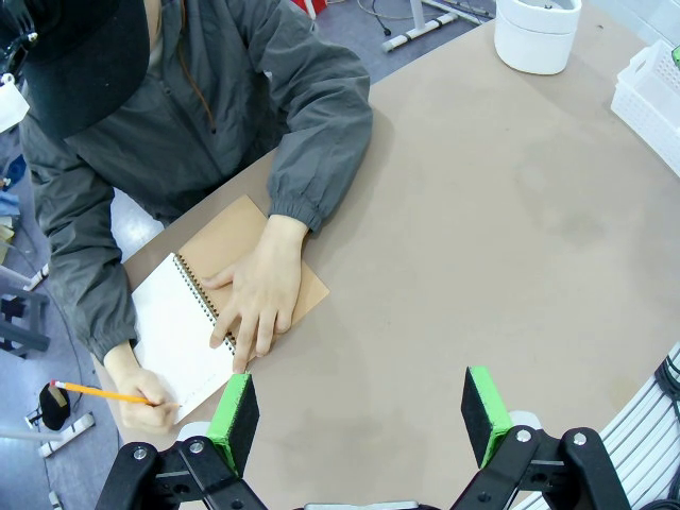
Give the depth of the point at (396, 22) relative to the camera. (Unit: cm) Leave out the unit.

187.9

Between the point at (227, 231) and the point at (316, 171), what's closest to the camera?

point at (316, 171)

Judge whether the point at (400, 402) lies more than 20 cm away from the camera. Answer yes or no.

yes

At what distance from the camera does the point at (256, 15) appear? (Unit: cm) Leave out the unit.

46.1

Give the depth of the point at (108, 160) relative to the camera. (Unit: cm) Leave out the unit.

49.7

